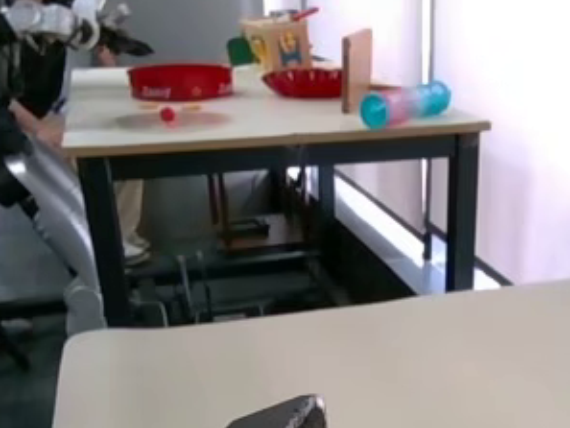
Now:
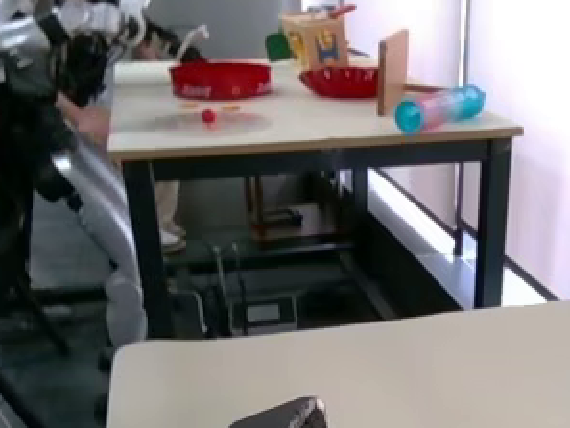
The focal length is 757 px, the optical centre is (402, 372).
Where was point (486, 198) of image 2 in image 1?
[455, 197]
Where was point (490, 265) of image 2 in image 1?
[460, 266]
